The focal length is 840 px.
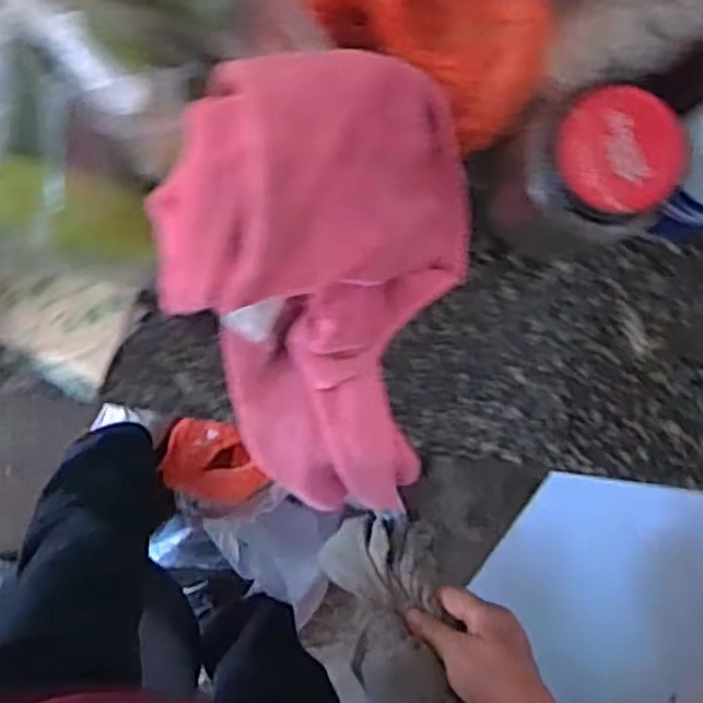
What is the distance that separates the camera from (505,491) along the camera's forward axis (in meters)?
1.342

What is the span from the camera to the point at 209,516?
3.801ft

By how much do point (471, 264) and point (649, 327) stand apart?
125 millimetres

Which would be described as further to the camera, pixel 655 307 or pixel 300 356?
pixel 655 307

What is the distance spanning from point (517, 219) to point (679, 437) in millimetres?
180

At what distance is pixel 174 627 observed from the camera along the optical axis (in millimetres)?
1050

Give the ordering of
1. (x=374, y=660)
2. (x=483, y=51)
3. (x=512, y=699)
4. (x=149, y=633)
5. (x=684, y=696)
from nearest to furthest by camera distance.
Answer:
(x=483, y=51), (x=512, y=699), (x=374, y=660), (x=684, y=696), (x=149, y=633)

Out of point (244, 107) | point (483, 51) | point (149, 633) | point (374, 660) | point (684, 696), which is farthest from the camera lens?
point (149, 633)

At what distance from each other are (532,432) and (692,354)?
0.116m

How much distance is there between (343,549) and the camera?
657mm

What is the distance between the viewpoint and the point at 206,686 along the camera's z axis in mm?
1089

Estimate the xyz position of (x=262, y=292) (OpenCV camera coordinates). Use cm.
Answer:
(-4.6, -2.9, 42.2)

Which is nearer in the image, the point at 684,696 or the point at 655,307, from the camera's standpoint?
the point at 655,307

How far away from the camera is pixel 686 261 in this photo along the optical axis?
22.67 inches

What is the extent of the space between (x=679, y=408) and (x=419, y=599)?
22.5 centimetres

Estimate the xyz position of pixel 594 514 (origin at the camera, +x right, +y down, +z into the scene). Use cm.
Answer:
(28.3, 19.5, 100.8)

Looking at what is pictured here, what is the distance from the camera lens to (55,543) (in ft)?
2.617

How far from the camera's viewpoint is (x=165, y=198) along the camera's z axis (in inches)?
15.51

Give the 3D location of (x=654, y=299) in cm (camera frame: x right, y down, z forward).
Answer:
(19.6, -3.2, 57.2)

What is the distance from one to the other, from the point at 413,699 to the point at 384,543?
0.383ft

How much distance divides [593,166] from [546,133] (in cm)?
3.1

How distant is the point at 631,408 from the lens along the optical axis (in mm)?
565
